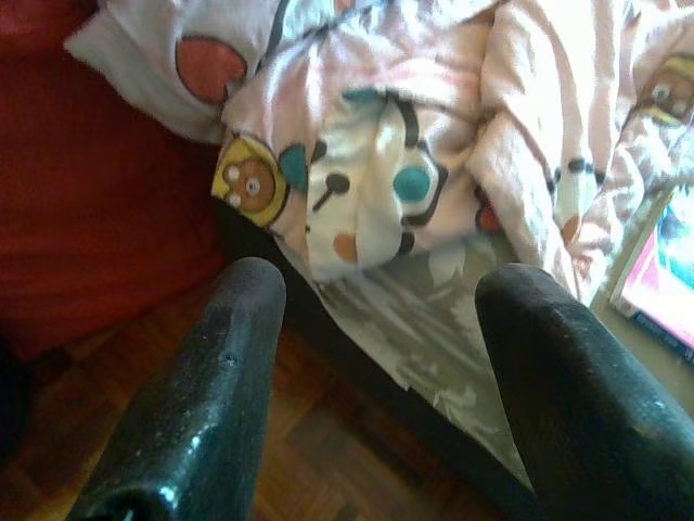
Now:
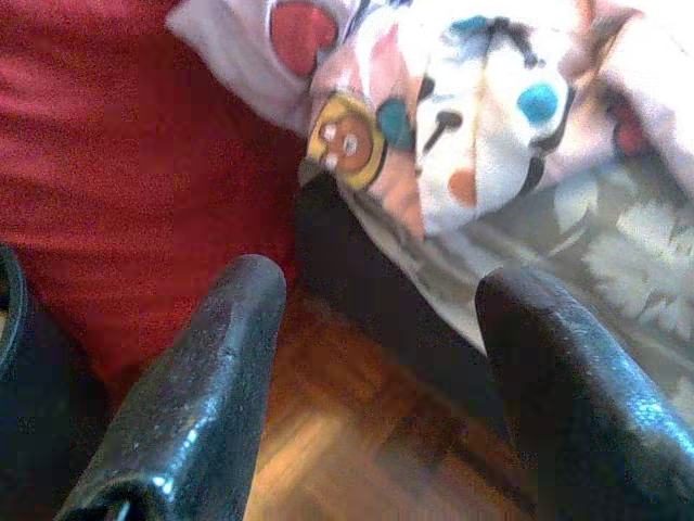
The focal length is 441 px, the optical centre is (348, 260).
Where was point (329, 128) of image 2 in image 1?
[232, 170]
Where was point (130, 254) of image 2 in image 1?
[46, 253]
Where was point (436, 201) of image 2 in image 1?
[322, 254]
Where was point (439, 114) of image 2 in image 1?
[329, 177]
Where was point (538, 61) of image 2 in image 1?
[417, 143]
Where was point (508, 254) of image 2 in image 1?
[394, 293]
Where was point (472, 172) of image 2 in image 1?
[353, 234]
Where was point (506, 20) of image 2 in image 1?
[397, 93]
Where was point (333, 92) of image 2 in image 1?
[237, 134]
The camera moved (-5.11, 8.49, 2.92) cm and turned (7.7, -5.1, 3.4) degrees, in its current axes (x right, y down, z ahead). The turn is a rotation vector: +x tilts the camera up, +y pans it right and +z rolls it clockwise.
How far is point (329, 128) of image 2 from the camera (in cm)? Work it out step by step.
Same point in image 1: (232, 170)
Lens distortion: small
With the camera's turn undone = (232, 170) rotated by (-7.7, 5.1, -3.4) degrees = (272, 237)
Disparity in y = 237 − 128 = 109 px
Pixels from centre = 237 − 260 = -23 px
Depth = (focal length × move down − pixels from centre × move ahead) / disparity = (441 × 8.49 − (-23) × 2.92) / 109 = (3744.09 − (-67.16)) / 109 = 3811.25 / 109 = 35.0 cm
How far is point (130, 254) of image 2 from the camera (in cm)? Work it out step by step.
Same point in image 1: (46, 253)
Lens distortion: small
With the camera's turn undone = (46, 253) rotated by (-7.7, 5.1, -3.4) degrees = (100, 327)
Disparity in y = 327 − 254 = 73 px
Pixels from centre = 327 − 260 = 67 px
Depth = (focal length × move down − pixels from centre × move ahead) / disparity = (441 × 8.49 − 67 × 2.92) / 73 = (3744.09 − 195.64) / 73 = 3548.45 / 73 = 48.6 cm
